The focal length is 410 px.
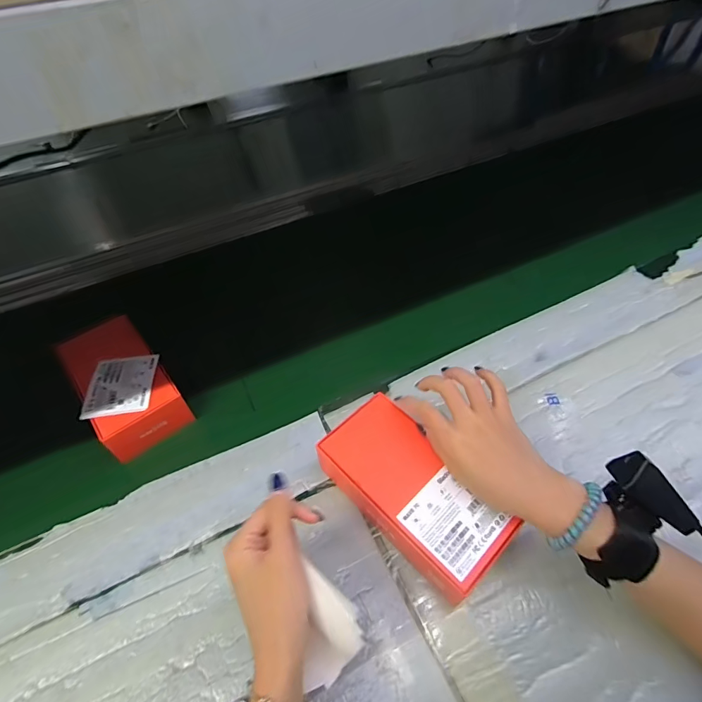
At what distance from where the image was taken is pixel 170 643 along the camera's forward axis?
1.164 ft

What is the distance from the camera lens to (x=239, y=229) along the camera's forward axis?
2.786 feet

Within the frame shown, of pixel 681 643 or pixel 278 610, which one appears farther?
pixel 681 643

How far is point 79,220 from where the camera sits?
1.228 meters

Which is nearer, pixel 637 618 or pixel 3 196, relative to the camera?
pixel 637 618

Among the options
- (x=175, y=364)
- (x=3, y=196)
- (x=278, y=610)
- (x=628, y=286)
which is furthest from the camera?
(x=3, y=196)

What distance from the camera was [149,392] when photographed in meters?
0.476

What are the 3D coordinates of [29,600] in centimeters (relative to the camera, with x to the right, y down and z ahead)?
(-29.6, 22.9, 38.1)

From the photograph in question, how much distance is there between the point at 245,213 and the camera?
0.862 m

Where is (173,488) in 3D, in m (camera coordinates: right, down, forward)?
(-0.190, 0.147, 0.443)

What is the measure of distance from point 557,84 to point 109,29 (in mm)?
2020

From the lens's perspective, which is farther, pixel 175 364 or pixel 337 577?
pixel 175 364

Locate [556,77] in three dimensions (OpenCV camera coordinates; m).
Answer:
(0.834, -1.109, 1.681)

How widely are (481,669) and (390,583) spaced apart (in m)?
0.094

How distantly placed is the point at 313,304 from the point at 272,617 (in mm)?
705

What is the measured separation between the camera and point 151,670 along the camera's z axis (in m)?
0.343

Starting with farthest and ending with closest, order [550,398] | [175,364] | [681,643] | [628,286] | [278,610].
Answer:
[175,364], [628,286], [550,398], [681,643], [278,610]

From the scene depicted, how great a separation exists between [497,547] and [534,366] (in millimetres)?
266

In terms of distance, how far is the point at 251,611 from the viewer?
288 mm

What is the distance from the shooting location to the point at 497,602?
1.205ft

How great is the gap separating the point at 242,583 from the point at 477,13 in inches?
16.34

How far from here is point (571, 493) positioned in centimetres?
32.9

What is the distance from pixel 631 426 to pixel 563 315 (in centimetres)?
17.4
